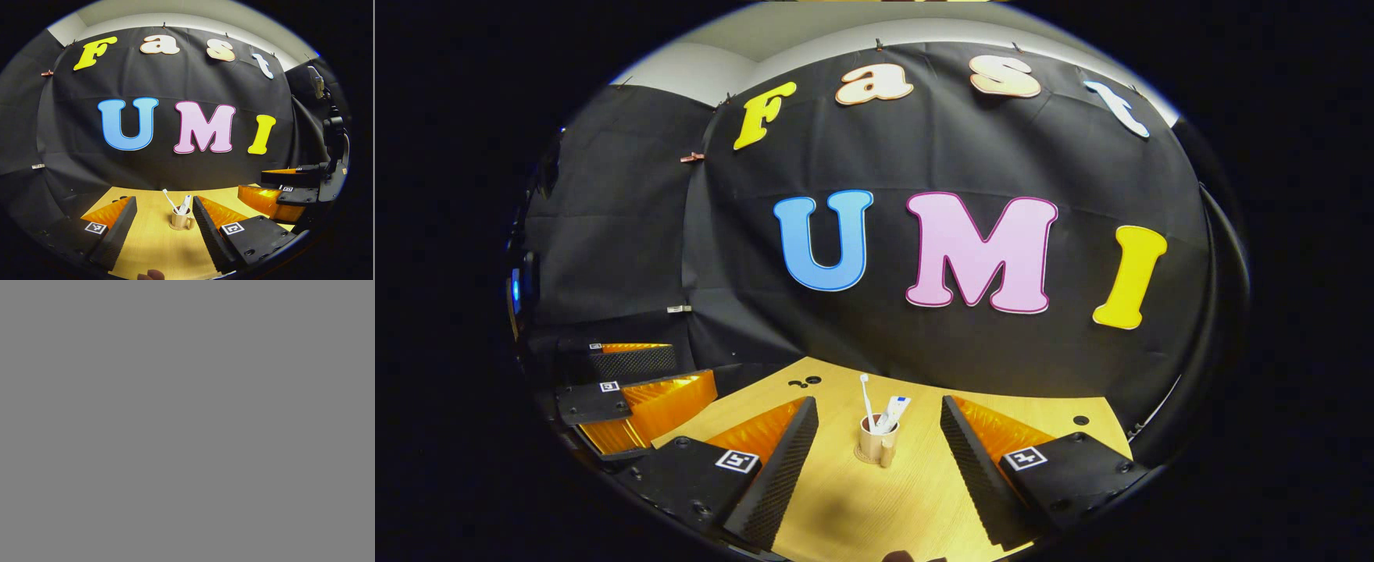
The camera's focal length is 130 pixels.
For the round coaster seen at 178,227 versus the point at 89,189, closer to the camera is the round coaster seen at 178,227.
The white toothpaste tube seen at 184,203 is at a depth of 45.5 cm.
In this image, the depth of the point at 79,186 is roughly 52.2 cm.
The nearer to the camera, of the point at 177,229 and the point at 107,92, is the point at 177,229.
